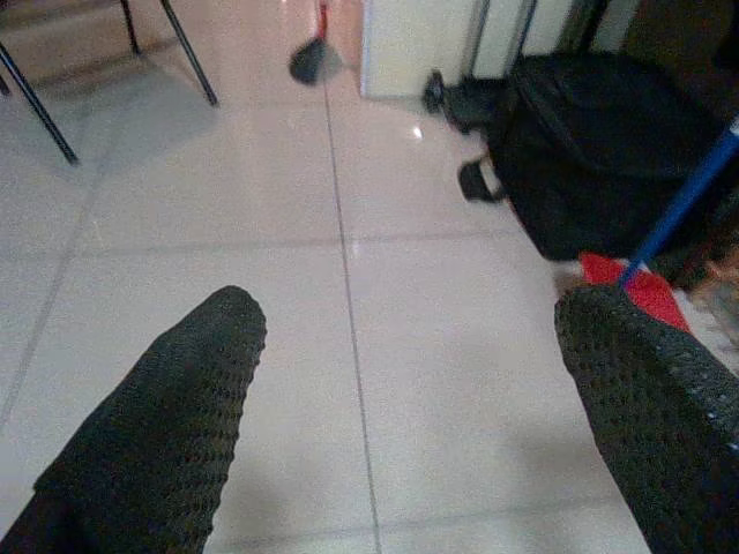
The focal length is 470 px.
**What's the distance from my viewpoint to point (x=110, y=161)? Round it. Don't use digits.**
Ninety-nine centimetres

**Could you estimate how far point (x=501, y=488) is from the camera? Round it. Don't use digits.**
Sixty-five centimetres

**How far are point (x=716, y=313) and point (x=226, y=99) from each other? Round it. Don't use digits.**
One hundred sixteen centimetres

